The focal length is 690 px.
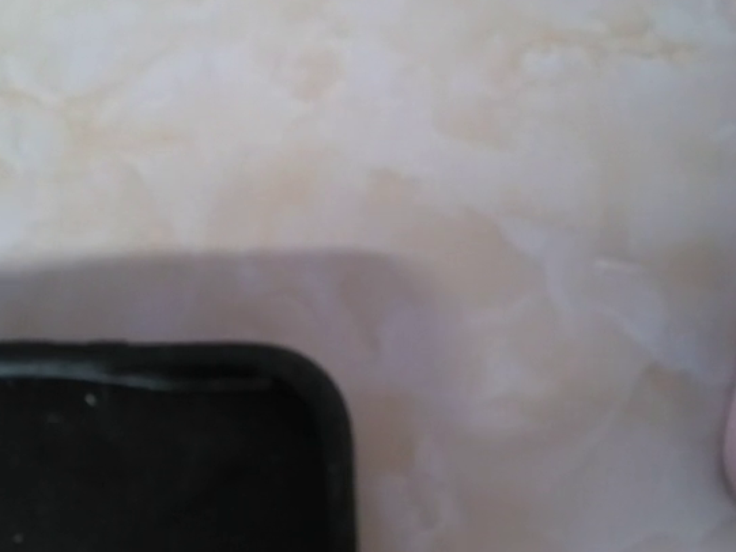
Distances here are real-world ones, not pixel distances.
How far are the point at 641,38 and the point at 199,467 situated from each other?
0.351 feet

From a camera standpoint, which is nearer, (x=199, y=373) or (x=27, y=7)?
(x=199, y=373)

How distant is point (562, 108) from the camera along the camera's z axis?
0.387ft

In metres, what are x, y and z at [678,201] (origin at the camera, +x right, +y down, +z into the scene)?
(0.054, -0.013, 0.115)

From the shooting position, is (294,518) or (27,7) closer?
(294,518)

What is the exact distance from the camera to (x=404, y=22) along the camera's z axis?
12.1 cm

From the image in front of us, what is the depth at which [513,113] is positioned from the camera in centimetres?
11.8

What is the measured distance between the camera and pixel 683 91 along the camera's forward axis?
0.12m

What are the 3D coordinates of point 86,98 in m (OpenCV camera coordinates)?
(-0.053, -0.034, 0.124)

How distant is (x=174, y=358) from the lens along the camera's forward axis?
0.347ft

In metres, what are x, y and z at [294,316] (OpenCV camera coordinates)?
(-0.012, 0.007, 0.117)

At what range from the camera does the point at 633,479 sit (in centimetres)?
11.1

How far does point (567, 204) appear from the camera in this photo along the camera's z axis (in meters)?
0.12

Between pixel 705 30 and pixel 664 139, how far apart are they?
0.078ft

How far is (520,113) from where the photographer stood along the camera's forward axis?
0.12 m

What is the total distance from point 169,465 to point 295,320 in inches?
1.25

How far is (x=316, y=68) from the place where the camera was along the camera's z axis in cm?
12.1

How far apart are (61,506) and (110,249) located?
0.05 meters

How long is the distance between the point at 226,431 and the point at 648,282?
0.243 ft

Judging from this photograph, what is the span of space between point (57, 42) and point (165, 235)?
4.7cm
